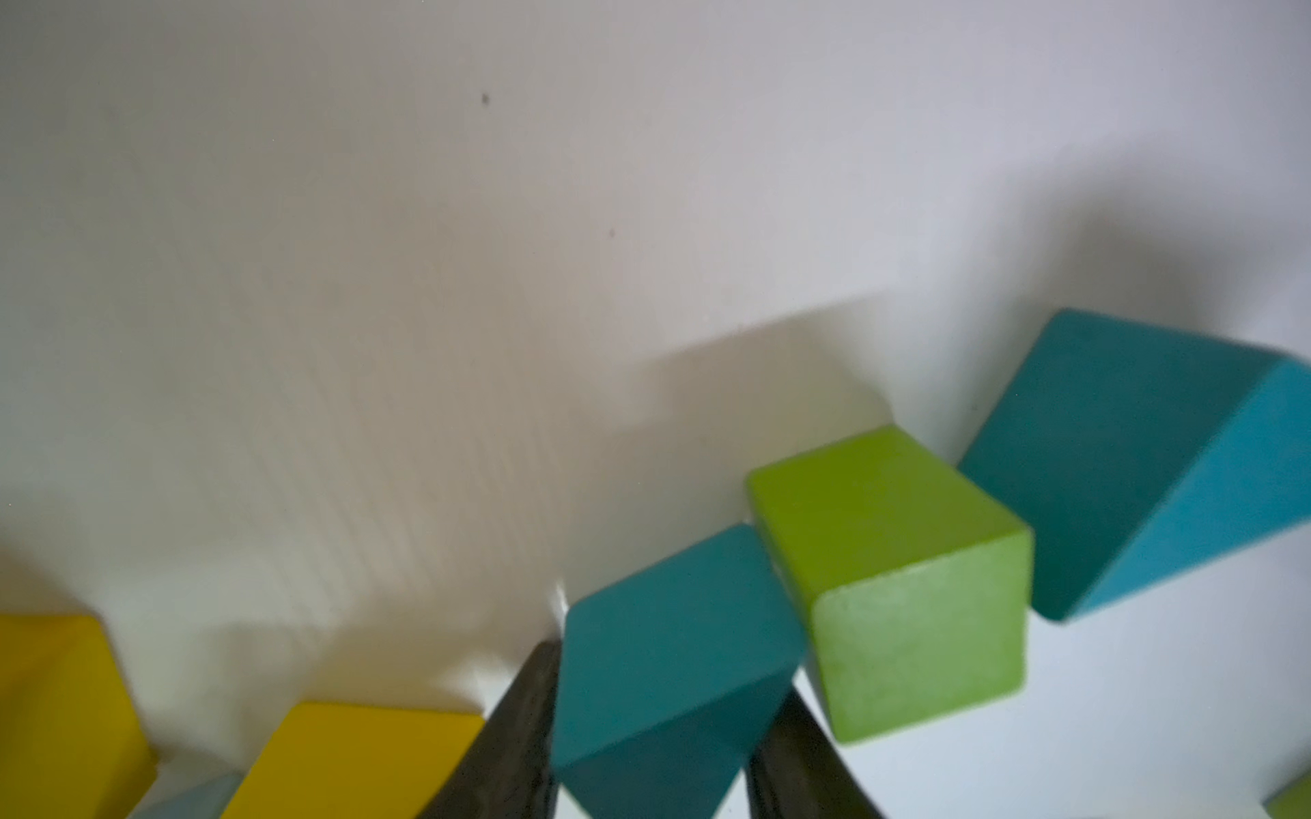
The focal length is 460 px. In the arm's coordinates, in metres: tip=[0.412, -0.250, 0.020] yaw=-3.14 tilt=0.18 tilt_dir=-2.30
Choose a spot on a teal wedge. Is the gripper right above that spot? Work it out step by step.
Teal wedge: pixel (673, 638)
Where the gripper would land: (655, 666)
Gap right in the image ≈ 0.001 m
Gap up in the image ≈ 0.022 m
Image right, in the arm's axes = (cos(yaw), sin(yaw)) = (cos(-3.14), sin(-3.14)) = (-1.000, -0.002)
Image up, in the arm's axes = (-sin(yaw), cos(yaw)) = (0.002, -1.000)
Move = gap right * image right + gap up * image up = 0.001 * (-1.000, -0.002) + 0.022 * (0.002, -1.000) = (-0.001, -0.022) m
Goal = tip + move = (0.412, -0.250) + (-0.001, -0.022) = (0.411, -0.272) m
Distance to move = sqrt((-0.001)^2 + (-0.022)^2) = 0.022 m
Lined up (within 0.02 m)? 0.022 >= 0.02, so no
